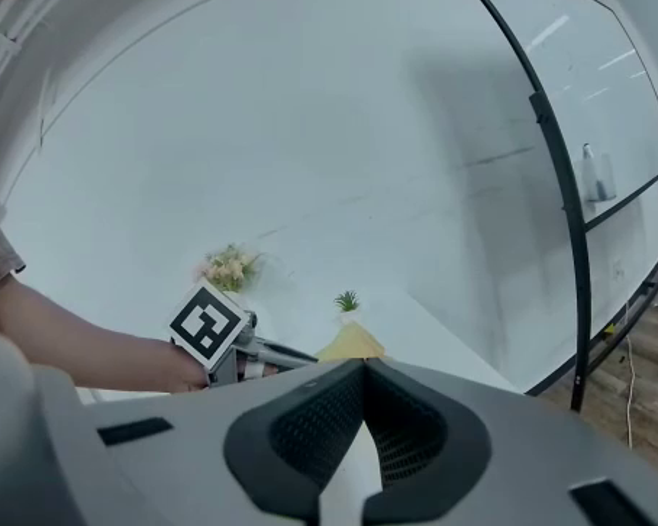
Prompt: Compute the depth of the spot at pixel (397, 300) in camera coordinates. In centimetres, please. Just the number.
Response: 61.0

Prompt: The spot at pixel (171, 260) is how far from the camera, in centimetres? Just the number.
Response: 67.5

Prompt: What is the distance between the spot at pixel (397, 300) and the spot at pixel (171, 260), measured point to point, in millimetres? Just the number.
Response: 735

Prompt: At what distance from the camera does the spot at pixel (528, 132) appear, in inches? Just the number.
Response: 21.3

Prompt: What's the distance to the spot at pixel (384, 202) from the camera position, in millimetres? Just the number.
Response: 611

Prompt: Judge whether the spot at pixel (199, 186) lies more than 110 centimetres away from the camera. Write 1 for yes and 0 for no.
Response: 0

